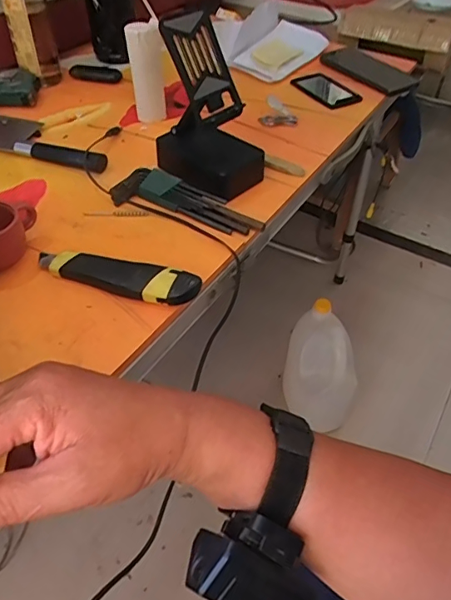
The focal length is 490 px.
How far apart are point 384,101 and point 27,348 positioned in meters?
0.636

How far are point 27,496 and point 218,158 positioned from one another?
0.423 meters

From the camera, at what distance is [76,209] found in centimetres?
55.1

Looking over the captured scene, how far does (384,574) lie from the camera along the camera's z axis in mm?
272

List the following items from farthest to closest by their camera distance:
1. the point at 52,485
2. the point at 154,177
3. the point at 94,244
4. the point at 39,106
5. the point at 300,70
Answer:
1. the point at 300,70
2. the point at 39,106
3. the point at 154,177
4. the point at 94,244
5. the point at 52,485

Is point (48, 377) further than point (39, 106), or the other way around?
point (39, 106)

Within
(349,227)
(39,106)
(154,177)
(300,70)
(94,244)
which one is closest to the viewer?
(94,244)

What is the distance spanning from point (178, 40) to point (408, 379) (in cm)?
85.7

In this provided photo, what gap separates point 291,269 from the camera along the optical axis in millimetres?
1262

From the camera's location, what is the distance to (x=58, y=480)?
9.33 inches

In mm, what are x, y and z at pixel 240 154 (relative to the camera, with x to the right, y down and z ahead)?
(18, -170, 572)

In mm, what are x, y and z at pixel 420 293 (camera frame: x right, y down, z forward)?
(494, -17, 1238)

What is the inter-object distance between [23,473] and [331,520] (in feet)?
0.540

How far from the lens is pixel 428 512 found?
279 millimetres

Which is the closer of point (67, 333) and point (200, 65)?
point (67, 333)

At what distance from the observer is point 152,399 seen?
0.891 ft

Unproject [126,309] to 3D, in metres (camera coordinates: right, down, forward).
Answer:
(-0.088, 0.008, 0.443)

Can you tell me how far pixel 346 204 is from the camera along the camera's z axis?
3.837 feet

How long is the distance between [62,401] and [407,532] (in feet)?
0.653

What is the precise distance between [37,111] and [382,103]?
0.526 meters

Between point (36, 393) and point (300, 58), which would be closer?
point (36, 393)

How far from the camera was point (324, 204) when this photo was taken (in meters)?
1.239

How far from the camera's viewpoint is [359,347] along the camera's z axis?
3.726ft
